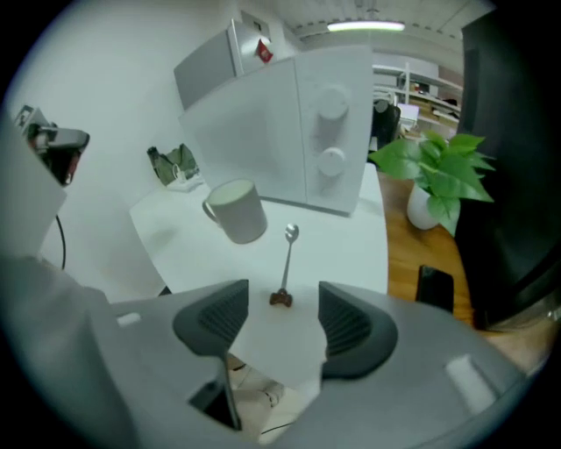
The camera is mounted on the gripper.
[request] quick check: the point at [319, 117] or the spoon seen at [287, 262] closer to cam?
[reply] That would be the point at [319, 117].
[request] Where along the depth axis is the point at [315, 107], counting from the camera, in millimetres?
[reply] Maybe 138 millimetres.
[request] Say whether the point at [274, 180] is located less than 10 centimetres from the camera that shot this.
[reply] No
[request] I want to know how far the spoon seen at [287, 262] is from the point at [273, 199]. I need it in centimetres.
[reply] roughly 17.1 centimetres
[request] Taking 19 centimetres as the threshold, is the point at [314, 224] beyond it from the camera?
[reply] Yes
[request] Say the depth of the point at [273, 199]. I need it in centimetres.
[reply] The depth is 31.8 centimetres.
